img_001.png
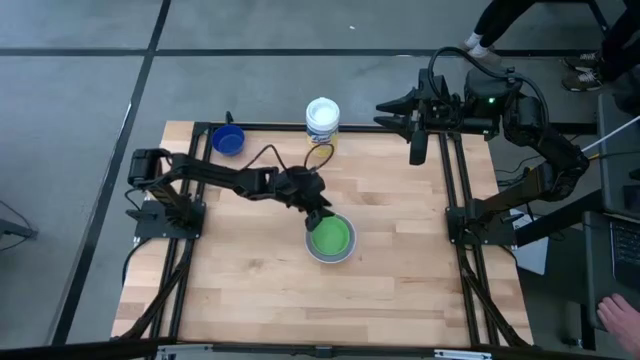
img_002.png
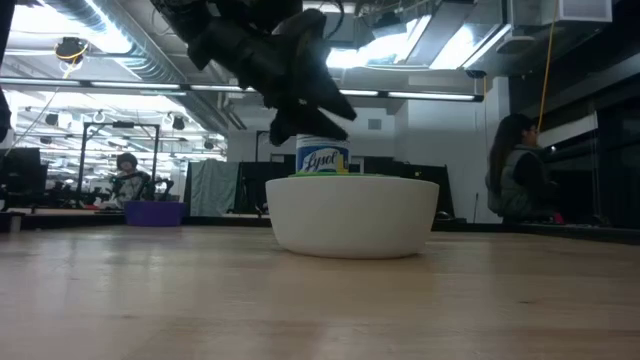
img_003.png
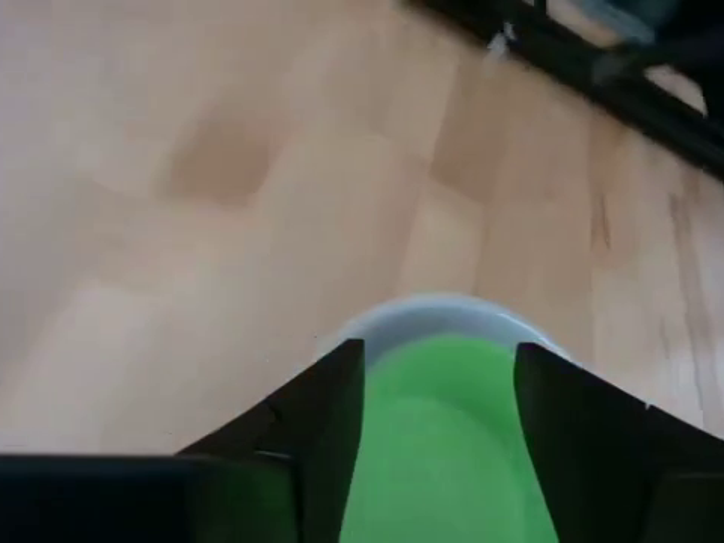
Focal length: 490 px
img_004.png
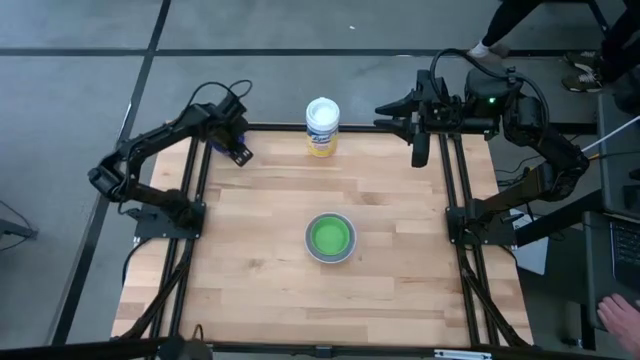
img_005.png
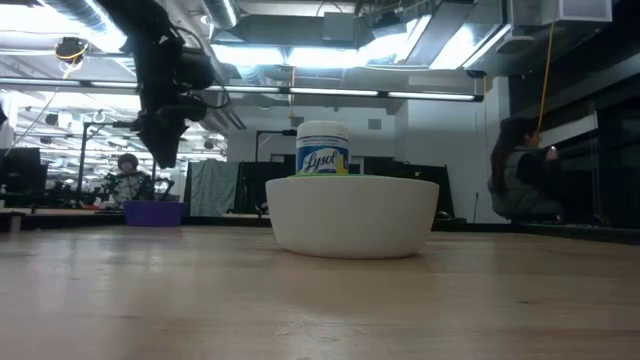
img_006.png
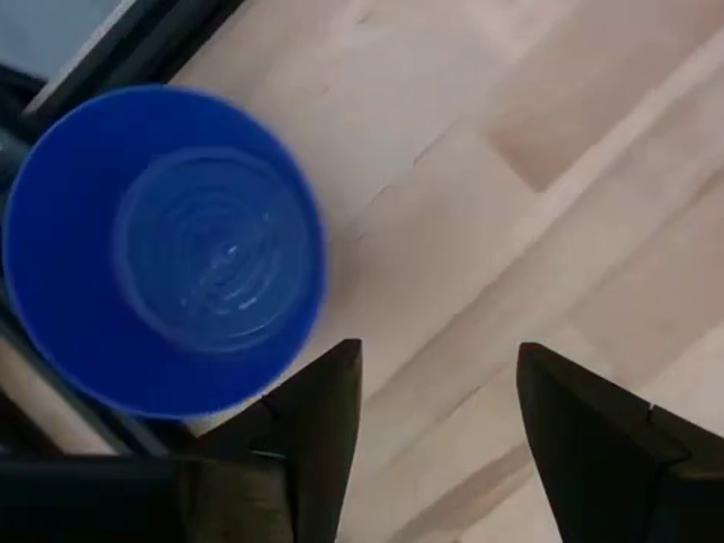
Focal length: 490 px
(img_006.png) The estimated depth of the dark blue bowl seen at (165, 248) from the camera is 21.6 cm.
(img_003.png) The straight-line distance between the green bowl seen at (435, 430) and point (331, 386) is 16.5 cm.
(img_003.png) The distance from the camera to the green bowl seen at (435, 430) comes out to 22.9 cm.
